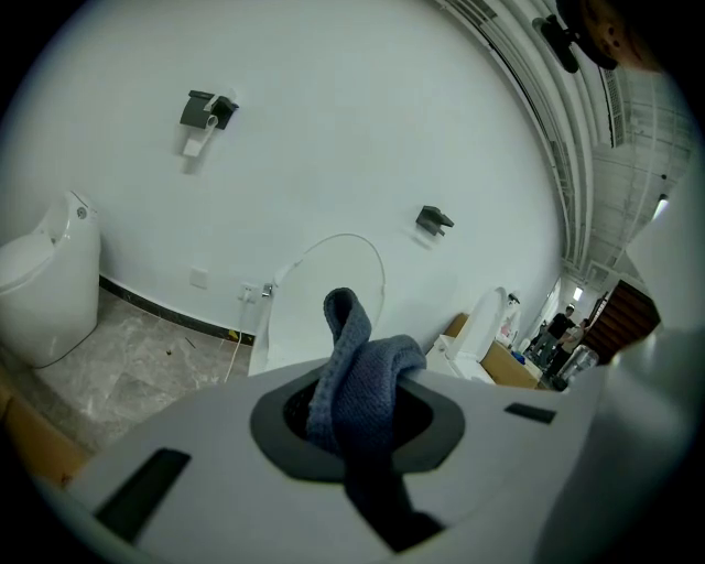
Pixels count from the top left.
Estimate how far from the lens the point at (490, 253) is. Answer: It's roughly 110.6 cm from the lens.
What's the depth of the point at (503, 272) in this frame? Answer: I'd estimate 128.7 cm.
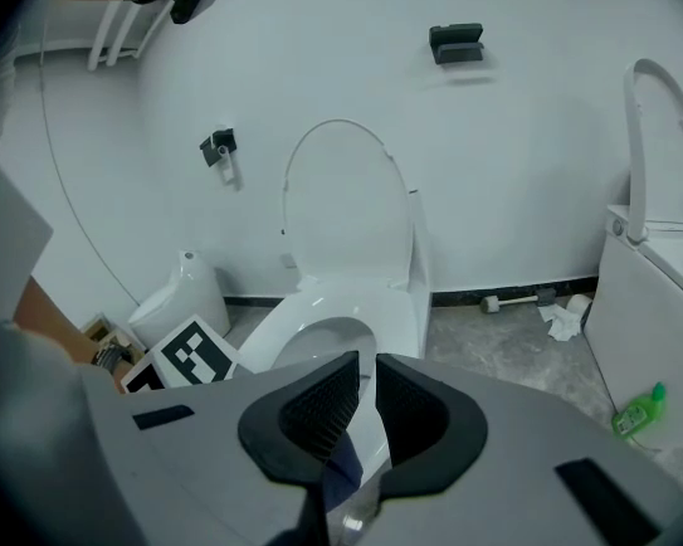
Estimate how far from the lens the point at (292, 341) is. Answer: It's roughly 41.8 cm from the lens.
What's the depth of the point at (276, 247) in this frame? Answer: I'd estimate 104.9 cm.
